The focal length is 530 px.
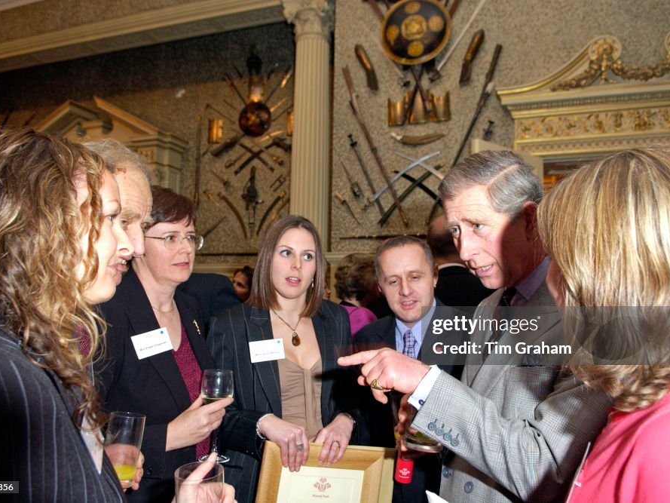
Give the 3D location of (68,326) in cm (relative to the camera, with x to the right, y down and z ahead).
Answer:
(-40, 11, 81)

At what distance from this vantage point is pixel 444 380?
1.11 metres

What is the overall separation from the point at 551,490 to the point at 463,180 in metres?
0.89

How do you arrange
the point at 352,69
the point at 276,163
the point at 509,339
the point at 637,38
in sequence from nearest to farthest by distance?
1. the point at 509,339
2. the point at 637,38
3. the point at 352,69
4. the point at 276,163

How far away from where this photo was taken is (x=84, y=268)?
0.87 m

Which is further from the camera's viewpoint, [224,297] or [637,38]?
[637,38]

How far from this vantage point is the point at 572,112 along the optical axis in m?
4.72

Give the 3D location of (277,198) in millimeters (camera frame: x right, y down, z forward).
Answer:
(-762, -705, 7049)

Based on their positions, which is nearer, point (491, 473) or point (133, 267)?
point (491, 473)

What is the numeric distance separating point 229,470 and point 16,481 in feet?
4.33

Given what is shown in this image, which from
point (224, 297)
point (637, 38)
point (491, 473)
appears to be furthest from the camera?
point (637, 38)

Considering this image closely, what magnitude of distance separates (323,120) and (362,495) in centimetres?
493

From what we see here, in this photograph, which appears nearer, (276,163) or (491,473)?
(491,473)

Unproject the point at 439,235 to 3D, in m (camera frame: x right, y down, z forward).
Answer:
(0.53, -0.08, 2.63)

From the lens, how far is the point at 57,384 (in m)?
0.76

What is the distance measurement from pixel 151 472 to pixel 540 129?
4.44m

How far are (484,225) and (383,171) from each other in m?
3.95

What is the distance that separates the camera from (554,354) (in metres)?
1.17

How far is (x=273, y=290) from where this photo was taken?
7.32 feet

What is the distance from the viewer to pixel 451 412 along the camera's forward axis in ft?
3.59

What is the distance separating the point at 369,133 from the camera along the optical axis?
5556 mm

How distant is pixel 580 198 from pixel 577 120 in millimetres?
4418

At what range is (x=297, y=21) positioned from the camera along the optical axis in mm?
6092
